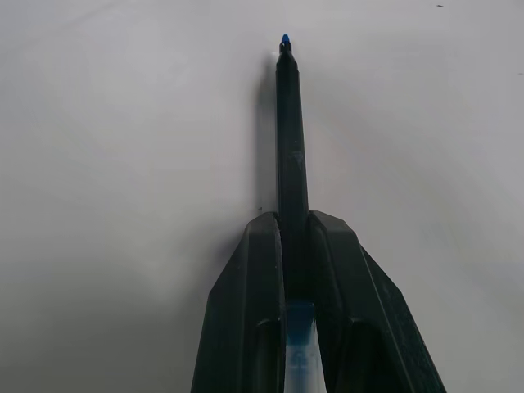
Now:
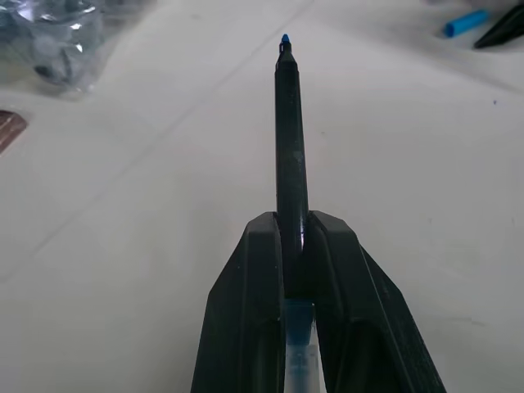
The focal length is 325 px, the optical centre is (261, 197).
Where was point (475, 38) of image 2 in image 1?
out of view
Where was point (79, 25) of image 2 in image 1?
out of view
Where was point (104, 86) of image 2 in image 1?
out of view
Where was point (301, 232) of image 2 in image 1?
moved
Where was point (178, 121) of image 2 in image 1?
out of view
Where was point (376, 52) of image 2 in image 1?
out of view
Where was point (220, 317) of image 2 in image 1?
on the gripper
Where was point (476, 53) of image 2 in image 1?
out of view
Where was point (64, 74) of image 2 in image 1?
out of view
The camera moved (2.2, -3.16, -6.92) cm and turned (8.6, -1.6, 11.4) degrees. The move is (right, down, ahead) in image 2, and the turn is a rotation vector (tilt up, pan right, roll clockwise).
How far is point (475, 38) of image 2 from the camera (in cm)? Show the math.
Same point in image 1: out of view, so can't triangulate
Estimated depth ≈ 24.6 cm
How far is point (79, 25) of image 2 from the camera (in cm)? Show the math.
Same point in image 1: out of view, so can't triangulate
Estimated depth ≈ 33.8 cm
